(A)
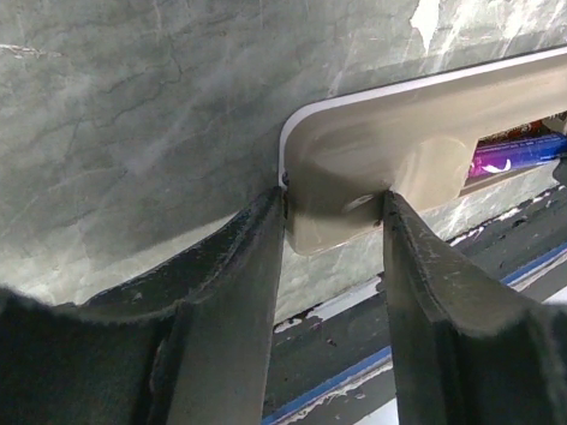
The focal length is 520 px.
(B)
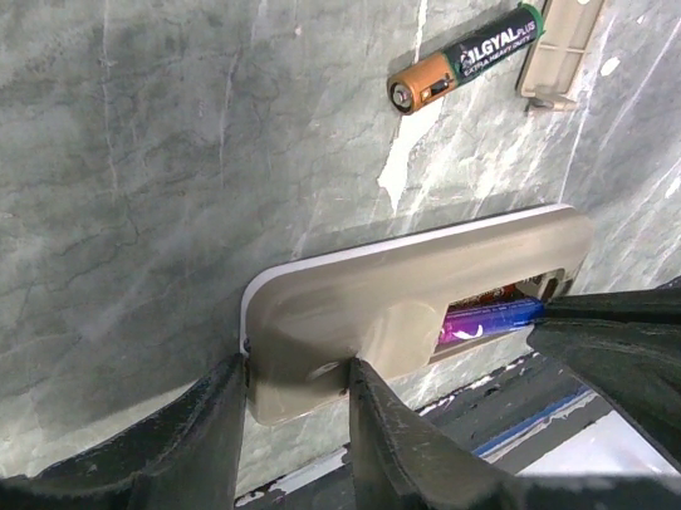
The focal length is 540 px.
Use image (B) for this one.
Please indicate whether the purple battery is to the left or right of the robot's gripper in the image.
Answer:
right
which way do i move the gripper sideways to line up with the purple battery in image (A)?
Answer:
right
